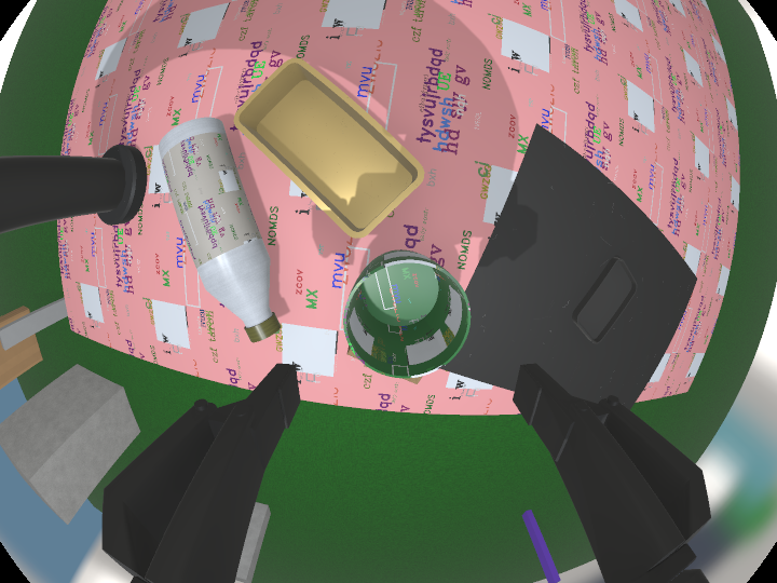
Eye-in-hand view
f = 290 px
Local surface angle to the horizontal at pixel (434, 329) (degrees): 85°
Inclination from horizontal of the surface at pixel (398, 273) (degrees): 0°
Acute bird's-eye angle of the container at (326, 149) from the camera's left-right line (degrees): 46°
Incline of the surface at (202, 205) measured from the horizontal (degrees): 18°
